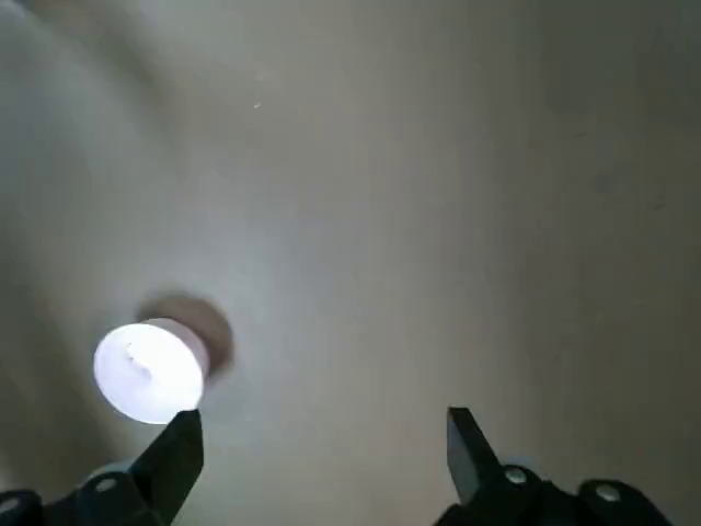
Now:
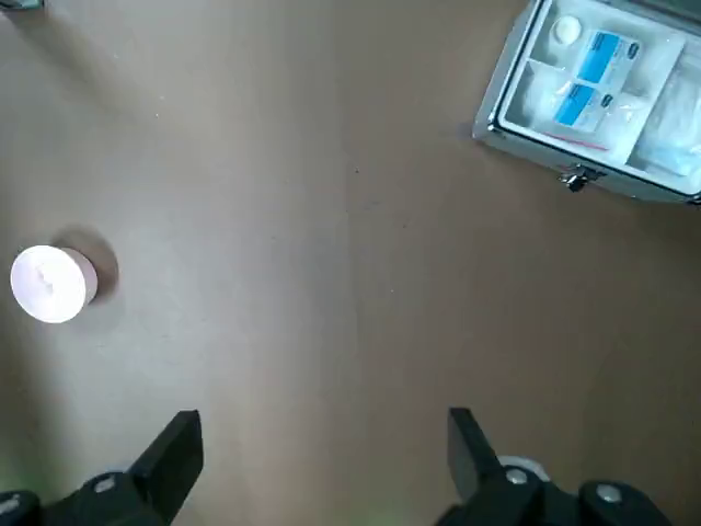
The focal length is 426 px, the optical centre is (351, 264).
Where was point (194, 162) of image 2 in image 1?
[325, 169]
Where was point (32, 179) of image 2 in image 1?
[96, 233]
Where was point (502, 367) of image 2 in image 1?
out of view
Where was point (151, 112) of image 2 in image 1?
[251, 105]
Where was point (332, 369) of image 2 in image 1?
[558, 428]
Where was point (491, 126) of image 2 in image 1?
out of view
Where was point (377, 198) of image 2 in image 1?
[619, 175]
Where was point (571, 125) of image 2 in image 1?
out of view
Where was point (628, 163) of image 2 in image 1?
out of view
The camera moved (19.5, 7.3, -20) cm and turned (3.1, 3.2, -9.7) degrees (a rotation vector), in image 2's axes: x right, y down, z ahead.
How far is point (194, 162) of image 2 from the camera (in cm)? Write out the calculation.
Match in image 1: (325, 169)
Lens distortion: small
Corrected for the turn = (325, 169) rotated by (-3.1, -3.2, 9.7) degrees = (316, 188)
Parallax in x = 316 - 194 = 122 px
Pixels from centre = 316 - 351 = -35 px
Depth = (focal length * move right - pixels from centre * move ahead) / parallax = (426 * 19.5 - (-35) * (-20)) / 122 = (8307 - 700) / 122 = 7607 / 122 = 62.4 cm
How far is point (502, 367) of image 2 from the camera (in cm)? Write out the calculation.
Match in image 1: out of view, so can't triangulate
Depth: about 63.2 cm
